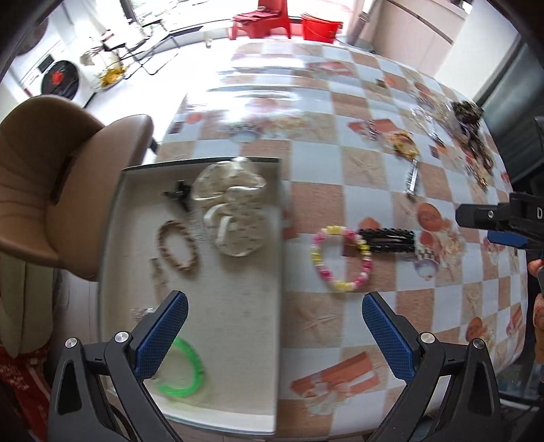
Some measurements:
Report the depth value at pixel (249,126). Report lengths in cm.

27.2

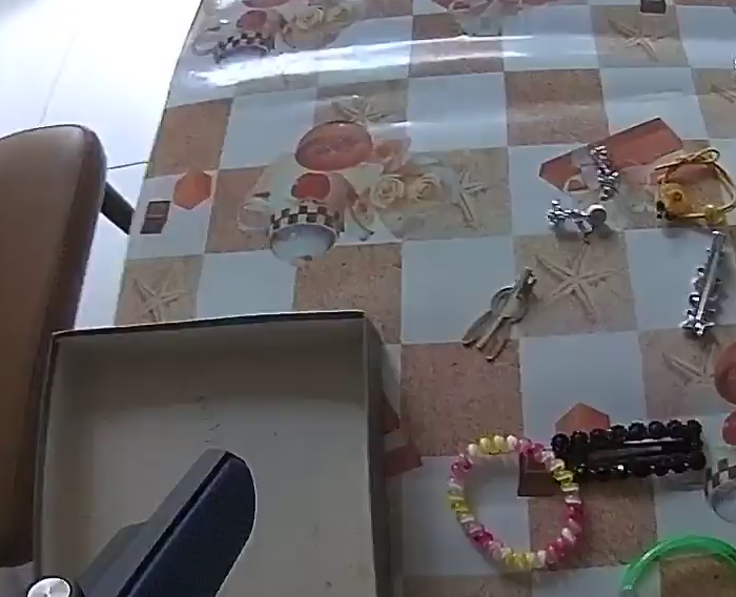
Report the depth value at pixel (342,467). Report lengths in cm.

34.3

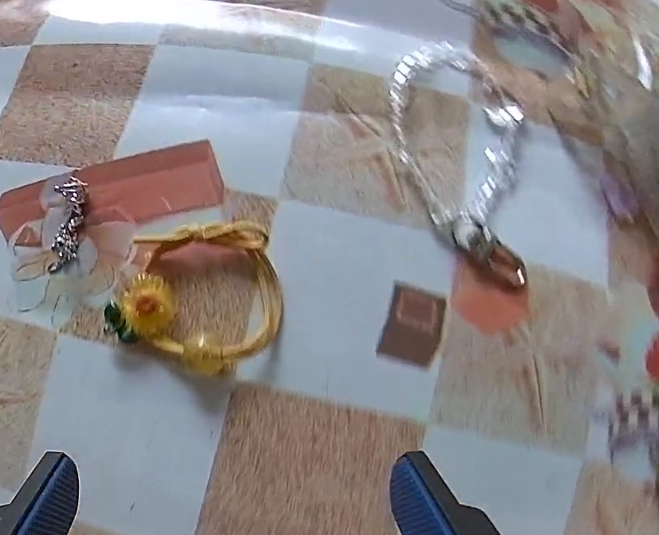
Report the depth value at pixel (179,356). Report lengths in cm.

15.6

